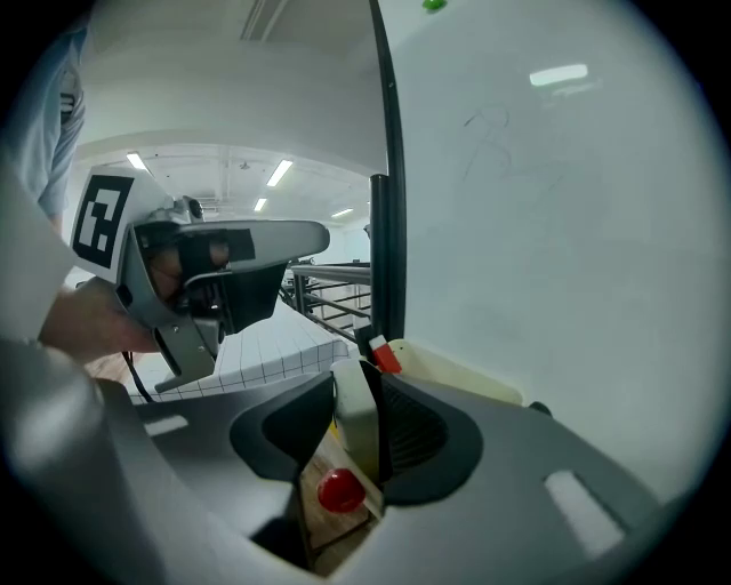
Q1. Which one is less deep in the scene, the red marker cap at (386, 357) or pixel (206, 274)?
A1. pixel (206, 274)

Q2. How much distance separates the camera from pixel (505, 189)? No need to be exact.
A2. roughly 8 centimetres

Q3. Does pixel (314, 183) appear closer to the camera than pixel (511, 193) in this picture?
A3. no

Q4. What's the distance between the red marker cap at (386, 357) and the eraser at (354, 421)? No need to be exact.
A4. roughly 6 centimetres

Q5. How much distance separates the camera from the eraser at (354, 421)? No need to be exact.
A5. roughly 8 centimetres

Q6. From where the camera is, is pixel (321, 175) the more distant one compared to pixel (298, 233)?
A6. yes

Q7. distance from camera to pixel (281, 198)? No need to be exact.
A7. roughly 401 centimetres

